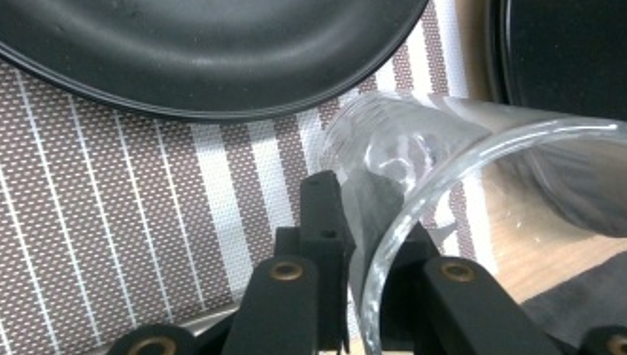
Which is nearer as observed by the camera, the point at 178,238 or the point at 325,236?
the point at 325,236

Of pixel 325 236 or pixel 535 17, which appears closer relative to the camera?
pixel 325 236

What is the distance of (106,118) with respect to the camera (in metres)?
0.144

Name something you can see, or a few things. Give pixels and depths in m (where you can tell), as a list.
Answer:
- black plate (189, 31): 0.146 m
- clear drinking glass (435, 144)
- striped placemat (48, 219): 0.137 m

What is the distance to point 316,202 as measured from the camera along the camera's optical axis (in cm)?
10.4

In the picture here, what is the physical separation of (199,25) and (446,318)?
0.426ft

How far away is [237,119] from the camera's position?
13.9 centimetres

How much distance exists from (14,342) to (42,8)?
108 millimetres

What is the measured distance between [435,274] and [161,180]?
0.114m

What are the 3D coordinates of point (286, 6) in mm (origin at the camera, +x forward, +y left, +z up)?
(163, 11, 68)

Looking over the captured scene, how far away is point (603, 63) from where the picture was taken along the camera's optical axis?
260mm

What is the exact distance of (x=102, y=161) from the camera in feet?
0.472

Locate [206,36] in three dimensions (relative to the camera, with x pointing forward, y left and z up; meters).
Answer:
(0.149, 0.039, 0.051)

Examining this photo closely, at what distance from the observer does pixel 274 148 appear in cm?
17.4

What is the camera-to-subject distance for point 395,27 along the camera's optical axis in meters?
0.169

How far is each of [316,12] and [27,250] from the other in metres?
0.138

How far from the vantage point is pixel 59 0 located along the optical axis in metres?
0.125

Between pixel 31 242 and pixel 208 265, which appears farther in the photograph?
pixel 208 265
